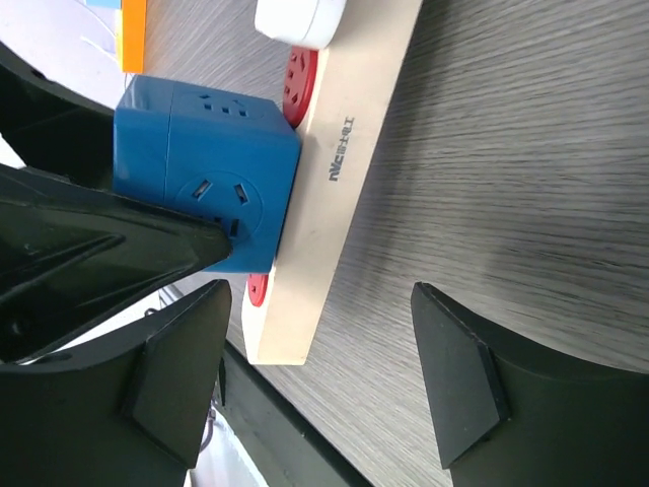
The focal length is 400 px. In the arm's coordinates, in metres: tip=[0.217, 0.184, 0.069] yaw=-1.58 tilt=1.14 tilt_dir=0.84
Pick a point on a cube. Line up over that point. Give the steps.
Cube: at (203, 188)
Spot straight below the gripper: (426, 269)
Gap right in the picture ≈ -0.015 m
Gap up in the picture ≈ 0.039 m
Picture right, in the arm's axes = (cos(yaw), sin(yaw)) = (cos(-1.58), sin(-1.58)) = (-0.009, -1.000)
Picture up, in the arm's axes = (-sin(yaw), cos(yaw)) = (1.000, -0.009)
Move = gap right × picture right + gap up × picture up = -0.015 × (-0.009, -1.000) + 0.039 × (1.000, -0.009) = (0.039, 0.015) m
New position = tip + move = (0.217, 0.184) + (0.039, 0.015) = (0.256, 0.199) m
Length of the move = √(0.039² + 0.015²) = 0.042 m
Lined up before the move (within 0.02 m)? 0.042 ≥ 0.02, so no
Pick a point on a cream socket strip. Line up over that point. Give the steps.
Cream socket strip: at (340, 152)
Spot straight below the gripper: (426, 269)
Gap right in the picture ≈ -0.003 m
Gap up in the picture ≈ 0.050 m
Picture right, in the arm's axes = (cos(yaw), sin(yaw)) = (cos(-1.58), sin(-1.58)) = (-0.009, -1.000)
Picture up, in the arm's axes = (-sin(yaw), cos(yaw)) = (1.000, -0.009)
Move = gap right × picture right + gap up × picture up = -0.003 × (-0.009, -1.000) + 0.050 × (1.000, -0.009) = (0.050, 0.003) m
New position = tip + move = (0.217, 0.184) + (0.050, 0.003) = (0.267, 0.187) m
Length of the move = √(0.050² + 0.003²) = 0.050 m
Lined up before the move (within 0.02 m)? 0.050 ≥ 0.02, so no
